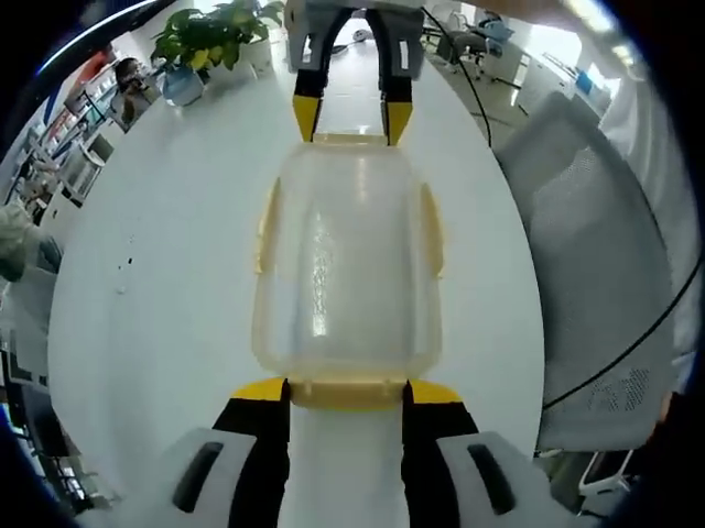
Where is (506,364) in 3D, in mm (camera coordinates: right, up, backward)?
(165, -98, -191)

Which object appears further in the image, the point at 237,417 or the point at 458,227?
the point at 458,227

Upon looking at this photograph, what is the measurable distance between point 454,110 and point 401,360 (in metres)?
0.445

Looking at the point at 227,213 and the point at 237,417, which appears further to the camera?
the point at 227,213

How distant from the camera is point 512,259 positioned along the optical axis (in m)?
0.230

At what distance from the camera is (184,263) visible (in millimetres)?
249

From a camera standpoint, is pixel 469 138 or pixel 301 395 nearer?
pixel 301 395

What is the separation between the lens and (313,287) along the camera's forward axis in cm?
18.7

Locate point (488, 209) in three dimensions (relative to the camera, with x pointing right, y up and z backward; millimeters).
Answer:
(179, 80, -254)

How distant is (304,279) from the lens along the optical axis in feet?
0.619

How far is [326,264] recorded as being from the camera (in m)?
0.194

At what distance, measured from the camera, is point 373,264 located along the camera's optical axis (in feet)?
0.641

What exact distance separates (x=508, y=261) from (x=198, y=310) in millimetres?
367

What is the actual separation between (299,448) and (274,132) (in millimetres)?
438

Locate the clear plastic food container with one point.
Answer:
(347, 264)

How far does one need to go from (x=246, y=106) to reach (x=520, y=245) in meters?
0.571

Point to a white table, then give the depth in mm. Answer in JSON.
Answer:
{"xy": [165, 330], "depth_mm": 219}

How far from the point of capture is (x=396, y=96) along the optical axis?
0.140 meters

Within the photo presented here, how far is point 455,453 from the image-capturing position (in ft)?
0.155
